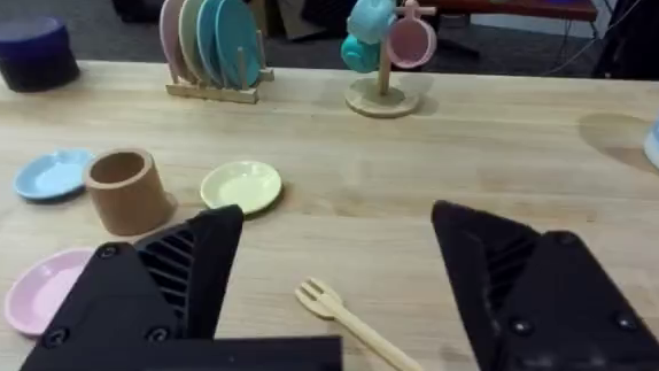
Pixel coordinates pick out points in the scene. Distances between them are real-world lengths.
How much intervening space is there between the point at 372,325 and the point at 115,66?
569 millimetres

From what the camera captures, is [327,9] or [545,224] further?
[327,9]

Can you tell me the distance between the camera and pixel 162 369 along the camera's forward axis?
95mm

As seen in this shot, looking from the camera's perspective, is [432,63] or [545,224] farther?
[432,63]

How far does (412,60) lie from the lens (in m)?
0.49

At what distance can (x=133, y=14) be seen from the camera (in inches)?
120.07

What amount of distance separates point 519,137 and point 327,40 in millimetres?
2592

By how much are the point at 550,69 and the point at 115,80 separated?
2465mm

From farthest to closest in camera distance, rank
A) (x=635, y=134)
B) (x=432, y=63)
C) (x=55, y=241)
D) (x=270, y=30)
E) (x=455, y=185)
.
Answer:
(x=270, y=30) > (x=432, y=63) > (x=635, y=134) > (x=455, y=185) > (x=55, y=241)

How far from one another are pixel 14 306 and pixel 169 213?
135 millimetres

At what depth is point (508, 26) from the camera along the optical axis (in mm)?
2899

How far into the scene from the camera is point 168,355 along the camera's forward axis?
99 millimetres

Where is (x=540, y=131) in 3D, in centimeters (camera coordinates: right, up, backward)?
(26.0, 6.7, -51.4)

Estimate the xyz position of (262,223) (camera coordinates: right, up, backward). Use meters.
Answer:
(-0.063, -0.035, -0.393)

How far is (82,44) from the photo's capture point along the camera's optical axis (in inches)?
110.82

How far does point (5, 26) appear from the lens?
0.57 meters

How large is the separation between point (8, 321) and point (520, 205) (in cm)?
43.9

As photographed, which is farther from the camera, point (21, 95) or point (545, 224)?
point (21, 95)

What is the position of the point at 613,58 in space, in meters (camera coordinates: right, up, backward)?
(0.880, 0.396, -1.282)

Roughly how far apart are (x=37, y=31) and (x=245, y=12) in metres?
0.28

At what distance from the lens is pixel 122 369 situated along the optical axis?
0.319ft

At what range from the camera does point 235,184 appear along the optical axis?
0.43 metres

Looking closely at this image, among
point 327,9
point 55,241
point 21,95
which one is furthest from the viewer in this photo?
point 327,9
